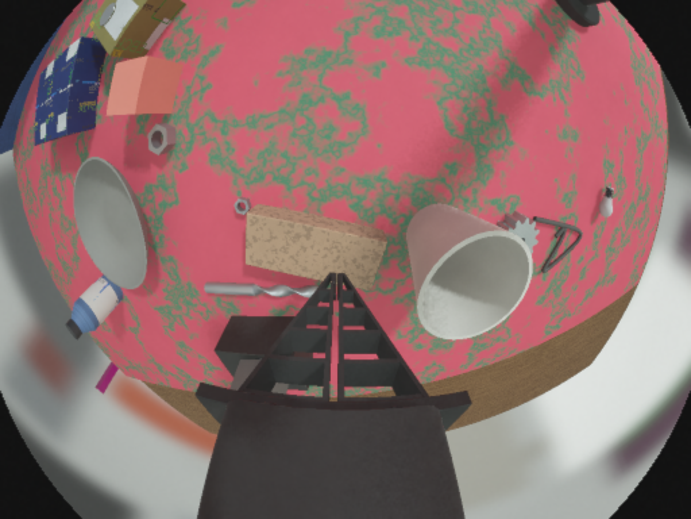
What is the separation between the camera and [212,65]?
0.117 meters

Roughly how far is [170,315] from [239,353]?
6.27 inches

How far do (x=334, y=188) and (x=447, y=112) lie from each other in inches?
4.35

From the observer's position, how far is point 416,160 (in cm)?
16.1

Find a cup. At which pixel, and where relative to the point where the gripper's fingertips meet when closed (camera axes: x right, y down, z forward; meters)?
[467,275], offset (0.106, 0.003, 0.032)

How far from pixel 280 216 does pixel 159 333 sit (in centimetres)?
32.6

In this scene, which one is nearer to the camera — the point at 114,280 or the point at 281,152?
the point at 281,152

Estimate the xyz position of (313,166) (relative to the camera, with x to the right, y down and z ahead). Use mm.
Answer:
(-24, -71, 166)

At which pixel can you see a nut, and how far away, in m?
[239, 208], 0.178 m

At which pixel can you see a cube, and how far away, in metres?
[153,95], 0.101 metres

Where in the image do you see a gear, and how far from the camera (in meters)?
(520, 227), 0.164 meters

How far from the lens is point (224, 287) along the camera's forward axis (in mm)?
213

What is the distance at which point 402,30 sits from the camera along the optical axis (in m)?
0.107

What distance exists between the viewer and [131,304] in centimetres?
25.5

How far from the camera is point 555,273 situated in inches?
8.38

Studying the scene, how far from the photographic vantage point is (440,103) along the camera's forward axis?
0.137m

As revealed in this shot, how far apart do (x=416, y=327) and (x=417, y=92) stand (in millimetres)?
237

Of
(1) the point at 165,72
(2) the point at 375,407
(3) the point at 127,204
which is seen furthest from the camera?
(3) the point at 127,204

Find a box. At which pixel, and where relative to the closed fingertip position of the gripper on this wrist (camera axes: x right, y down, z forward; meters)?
(312, 245), offset (-0.020, -0.021, 0.031)

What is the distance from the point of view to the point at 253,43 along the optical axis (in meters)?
0.112

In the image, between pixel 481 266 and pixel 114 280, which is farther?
pixel 114 280

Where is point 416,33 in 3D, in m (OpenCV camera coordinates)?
(0.054, -0.171, 0.107)
